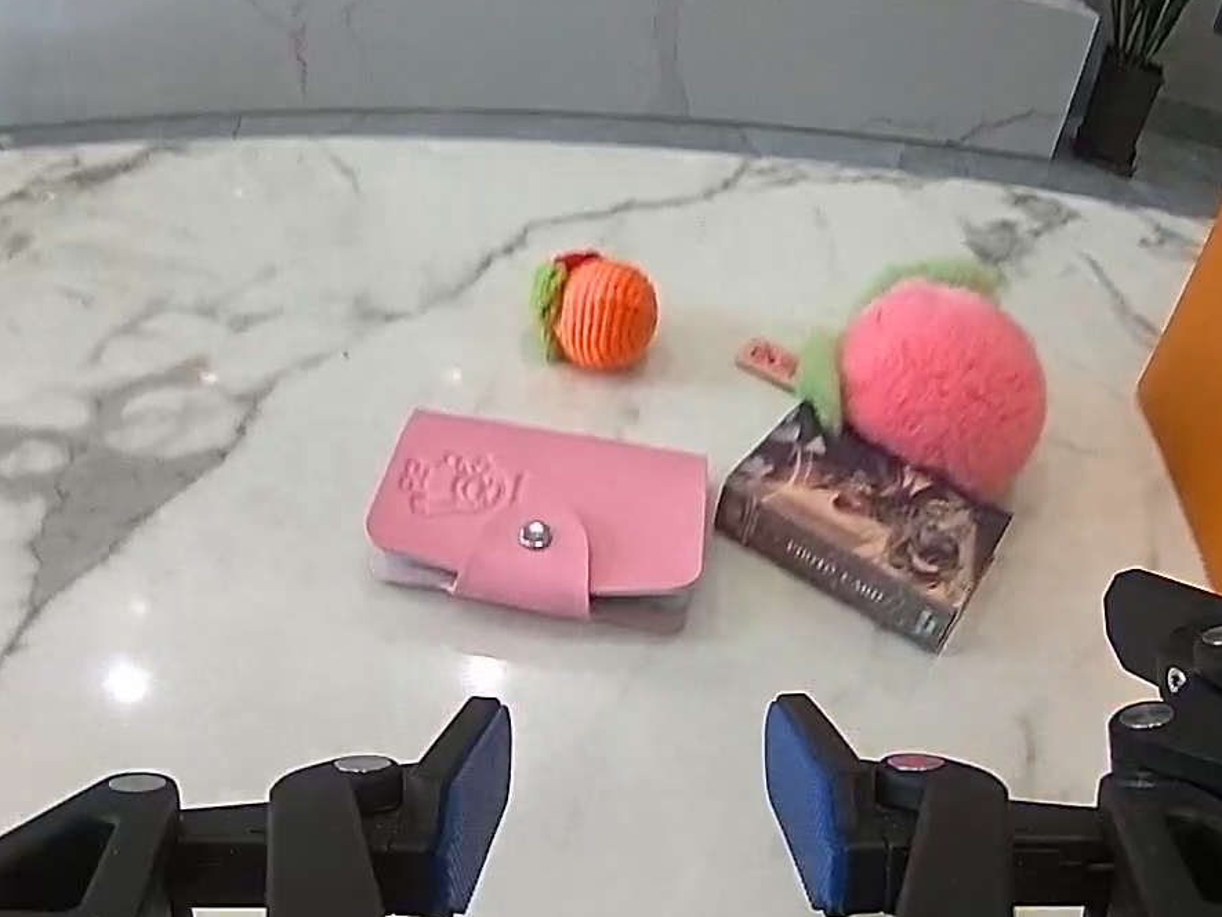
[request] The pink card wallet or the plush toy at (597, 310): which is more compact in the real world?
[reply] The plush toy
[request] Tell me the move, in the camera's own directions (left/right, up/down, forward/back), that brings the pink card wallet at (482, 508) to where the plush toy at (597, 310) is. (Unit: millimetres)
[reply] 31 mm right, 72 mm up, 71 mm forward
